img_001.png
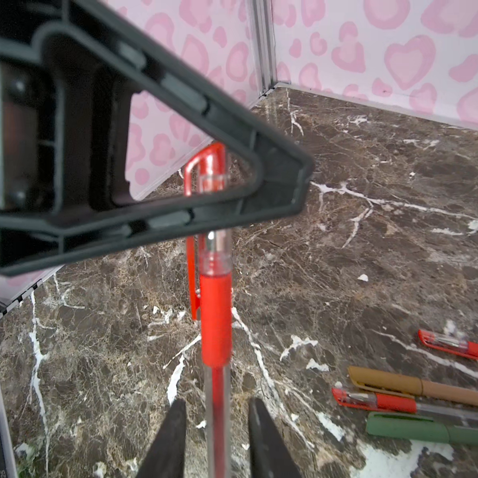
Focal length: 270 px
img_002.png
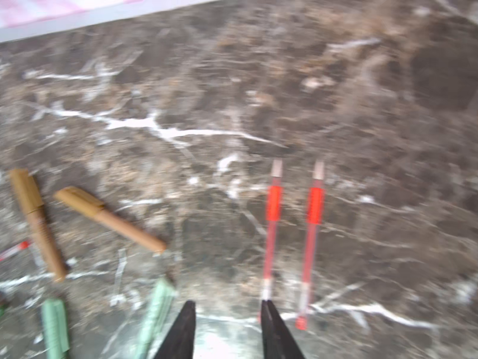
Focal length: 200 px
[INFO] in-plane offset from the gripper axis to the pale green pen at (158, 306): 0.06m left, 0.10m down
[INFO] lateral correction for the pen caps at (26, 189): 0.23m left
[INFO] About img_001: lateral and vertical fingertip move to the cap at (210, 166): 0.00m left, 0.07m up
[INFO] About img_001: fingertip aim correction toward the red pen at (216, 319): 0.00m right, 0.03m up
